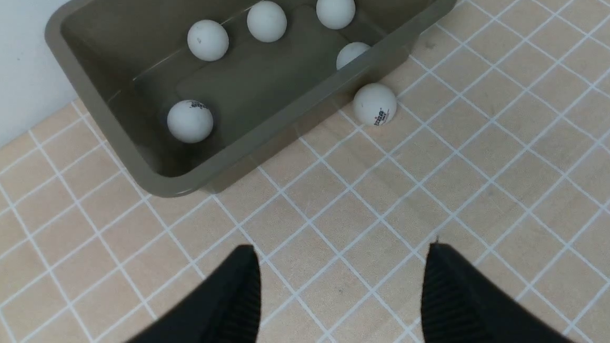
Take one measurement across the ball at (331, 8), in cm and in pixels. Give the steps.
Actual size ≈ 4.1 cm
Edges: (316, 8), (355, 8)
Size in the image = 355 - 316 = 39 px
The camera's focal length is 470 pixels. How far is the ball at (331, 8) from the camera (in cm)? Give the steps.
Depth = focal length × actual size / size in the image = 470 × 4.1 / 39 = 49.4 cm
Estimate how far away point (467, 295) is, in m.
0.088
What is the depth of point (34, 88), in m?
0.456
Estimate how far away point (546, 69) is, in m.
0.468
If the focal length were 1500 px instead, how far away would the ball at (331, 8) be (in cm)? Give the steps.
Depth = focal length × actual size / size in the image = 1500 × 4.1 / 39 = 157.7 cm
